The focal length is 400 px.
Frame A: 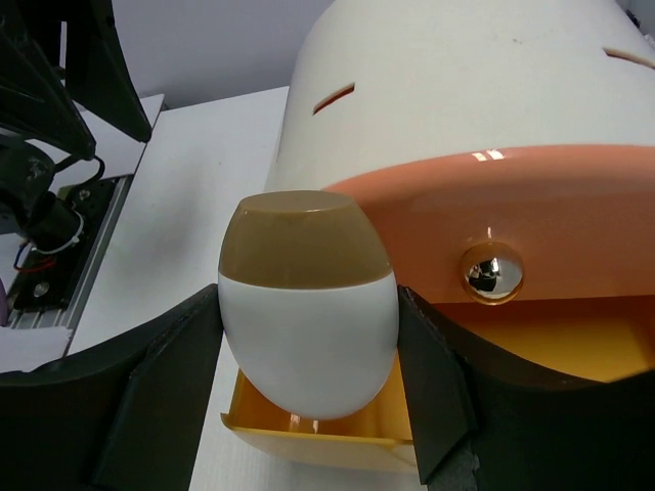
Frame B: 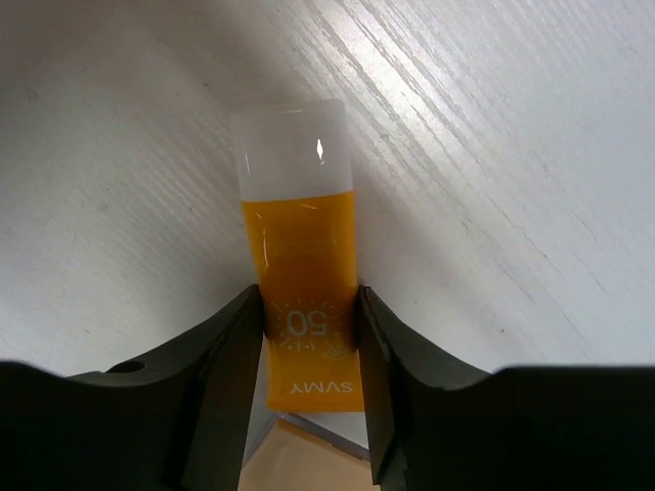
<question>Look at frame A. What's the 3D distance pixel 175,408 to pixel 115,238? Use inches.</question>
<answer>18.8 inches</answer>
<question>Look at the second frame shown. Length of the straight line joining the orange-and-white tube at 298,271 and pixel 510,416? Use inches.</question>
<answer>4.0 inches</answer>
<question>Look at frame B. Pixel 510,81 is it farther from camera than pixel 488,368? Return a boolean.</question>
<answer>false</answer>
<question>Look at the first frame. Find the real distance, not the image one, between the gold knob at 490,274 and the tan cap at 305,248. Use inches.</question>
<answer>2.8 inches</answer>
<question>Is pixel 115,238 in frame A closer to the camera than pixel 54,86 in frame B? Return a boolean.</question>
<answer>false</answer>
